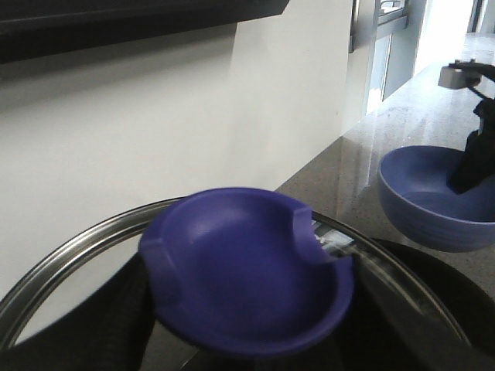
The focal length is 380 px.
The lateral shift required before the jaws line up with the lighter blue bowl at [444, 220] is eighteen centimetres right.
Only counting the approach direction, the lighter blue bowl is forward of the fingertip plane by twenty-one centimetres.
